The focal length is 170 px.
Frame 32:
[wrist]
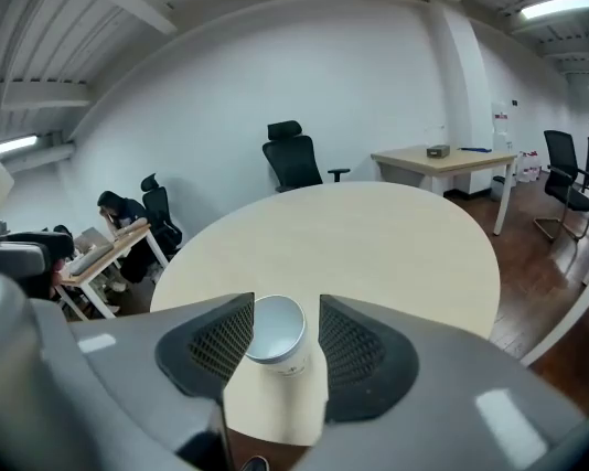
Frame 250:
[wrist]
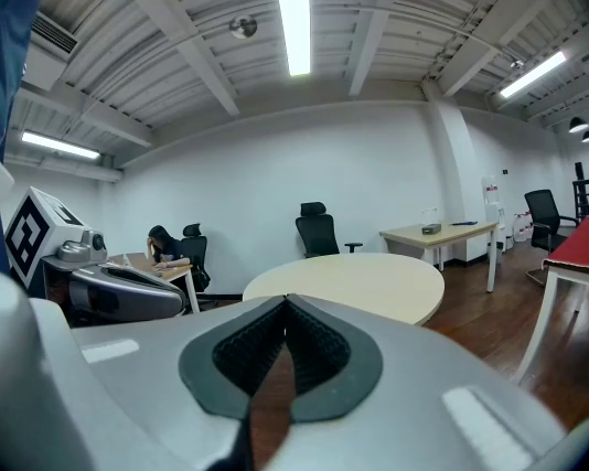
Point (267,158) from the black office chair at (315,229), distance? 1.06m
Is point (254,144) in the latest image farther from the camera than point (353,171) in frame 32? yes
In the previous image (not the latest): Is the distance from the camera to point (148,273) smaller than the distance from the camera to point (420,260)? no
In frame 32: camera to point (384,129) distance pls 1.29m
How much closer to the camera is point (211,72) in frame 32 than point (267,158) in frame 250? 0.90m
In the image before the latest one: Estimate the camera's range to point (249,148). 1.41m
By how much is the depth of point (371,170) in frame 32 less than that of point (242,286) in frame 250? 0.66m
